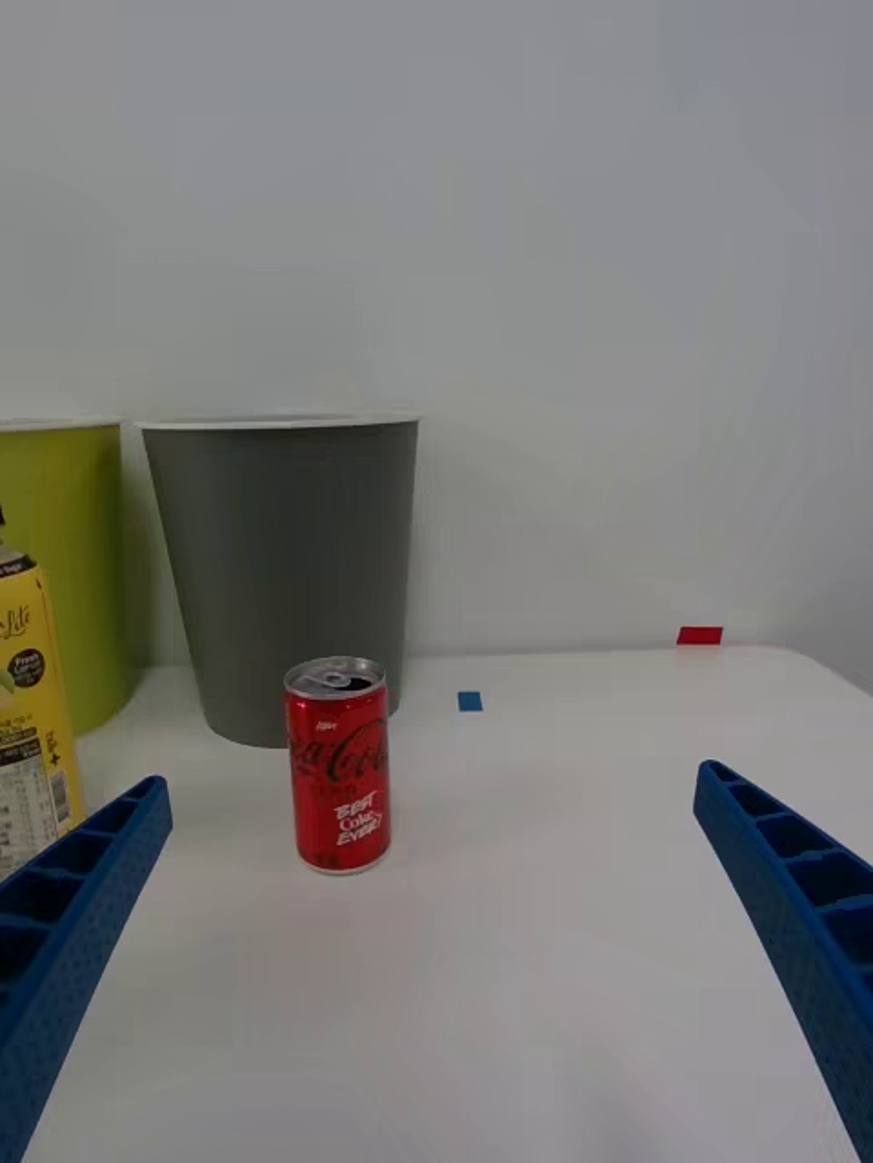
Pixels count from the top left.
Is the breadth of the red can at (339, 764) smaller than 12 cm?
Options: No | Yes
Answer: Yes
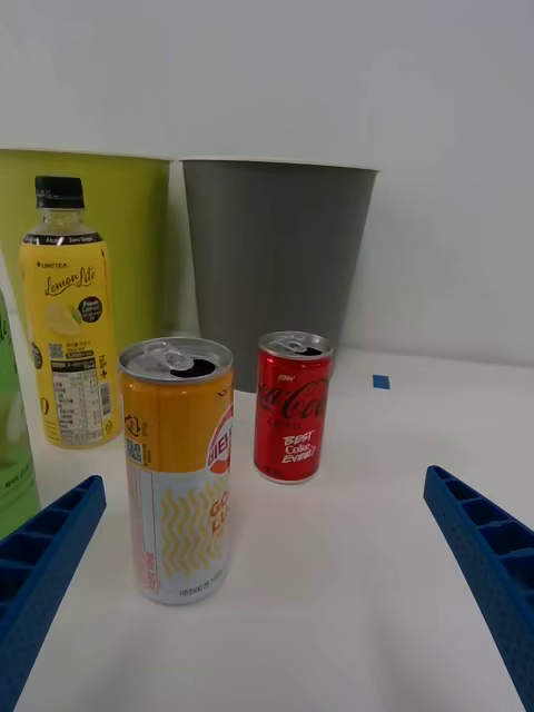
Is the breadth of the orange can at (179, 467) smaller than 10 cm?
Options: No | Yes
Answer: Yes
